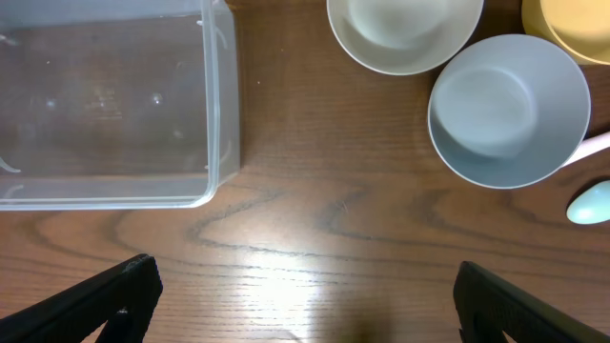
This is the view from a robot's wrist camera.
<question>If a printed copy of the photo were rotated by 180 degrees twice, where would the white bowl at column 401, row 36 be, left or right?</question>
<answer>Right</answer>
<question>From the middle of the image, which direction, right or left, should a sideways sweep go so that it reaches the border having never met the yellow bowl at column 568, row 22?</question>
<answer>Left</answer>
